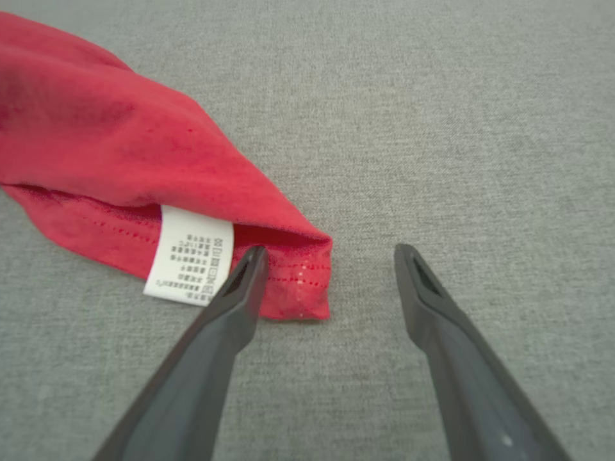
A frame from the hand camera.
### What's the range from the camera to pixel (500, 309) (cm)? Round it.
10 cm, roughly.

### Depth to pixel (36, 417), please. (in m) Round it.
Maybe 0.10 m.

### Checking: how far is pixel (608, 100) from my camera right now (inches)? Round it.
I'd say 6 in.

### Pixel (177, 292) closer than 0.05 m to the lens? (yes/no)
no

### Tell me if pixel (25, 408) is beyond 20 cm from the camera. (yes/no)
no

